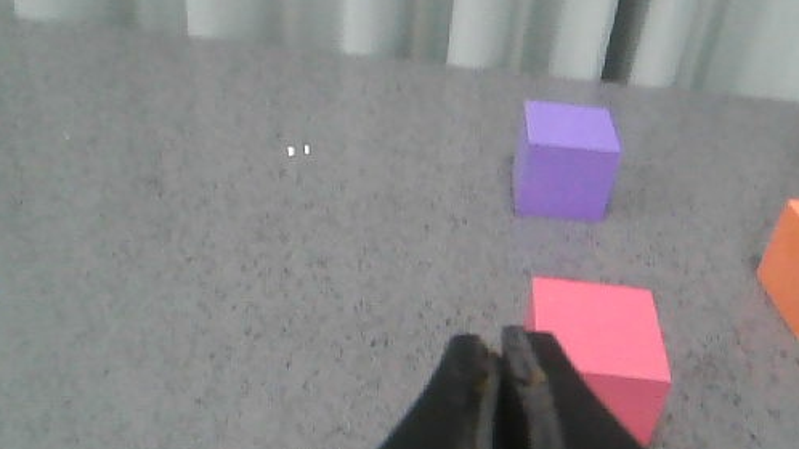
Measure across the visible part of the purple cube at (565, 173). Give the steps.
Actual size ≈ 7.9 cm
Edges: (560, 217), (574, 104)
Apparent size = √((574 − 560)² + (217 − 104)²) = 114 px
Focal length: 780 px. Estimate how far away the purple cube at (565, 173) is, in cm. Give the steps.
Distance = focal length × actual size ÷ apparent size = 780 × 7.9 ÷ 114 = 54.1 cm
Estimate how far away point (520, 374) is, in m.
0.104
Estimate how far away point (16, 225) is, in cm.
45.8
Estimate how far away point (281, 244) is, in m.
0.475
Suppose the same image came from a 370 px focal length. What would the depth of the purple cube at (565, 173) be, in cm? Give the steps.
Distance = focal length × actual size ÷ apparent size = 370 × 7.9 ÷ 114 = 25.6 cm
